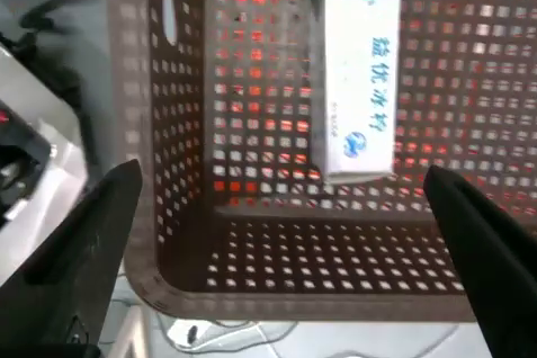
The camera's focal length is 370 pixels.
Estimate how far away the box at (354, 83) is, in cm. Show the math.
True span ≈ 3.7 cm
Edges: (324, 83), (396, 83)
Apparent span = 396 - 324 = 72 px
Distance from the camera = focal length * true span / apparent span = 370 * 3.7 / 72 = 19.0 cm
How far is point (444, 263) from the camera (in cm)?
23.1
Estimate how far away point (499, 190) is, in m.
0.267
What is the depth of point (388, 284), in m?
0.214
